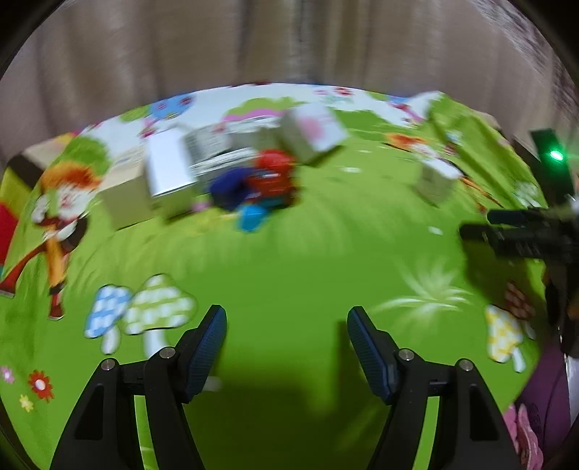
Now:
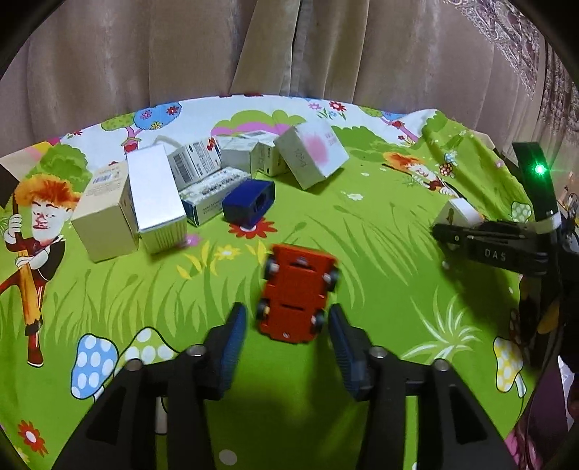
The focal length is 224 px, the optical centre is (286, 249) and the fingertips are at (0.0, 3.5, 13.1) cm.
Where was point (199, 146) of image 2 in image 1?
[209, 130]
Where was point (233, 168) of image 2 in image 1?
[240, 147]
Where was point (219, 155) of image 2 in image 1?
[227, 137]
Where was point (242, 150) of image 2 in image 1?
[247, 132]
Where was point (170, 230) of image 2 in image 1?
[184, 199]
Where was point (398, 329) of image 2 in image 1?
[378, 282]
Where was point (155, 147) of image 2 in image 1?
[170, 131]
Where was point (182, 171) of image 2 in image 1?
[194, 150]
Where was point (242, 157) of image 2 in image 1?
[248, 138]
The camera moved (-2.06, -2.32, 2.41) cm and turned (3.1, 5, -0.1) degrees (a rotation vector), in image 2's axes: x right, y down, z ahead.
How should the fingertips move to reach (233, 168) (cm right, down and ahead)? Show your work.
Same point in image 1: (240, 147)
Lens distortion: too large to triangulate
Estimated depth ~ 22.1 cm
Right of the camera ~ -5.6 cm
Down from the camera ~ -8.6 cm
Offset = (right, down, depth) - fingertips = (-5.6, -8.6, 22.1) - (0.0, 3.5, 13.1) = (-5.6, -12.1, 9.0) cm
Is that point where the fingertips would close? no
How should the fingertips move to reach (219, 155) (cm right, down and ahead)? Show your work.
Same point in image 1: (227, 137)
Lens distortion: too large to triangulate
Estimated depth ~ 22.8 cm
Right of the camera ~ -7.5 cm
Down from the camera ~ -10.6 cm
Offset = (right, down, depth) - fingertips = (-7.5, -10.6, 22.8) - (0.0, 3.5, 13.1) = (-7.5, -14.1, 9.7) cm
Is that point where the fingertips would close? no
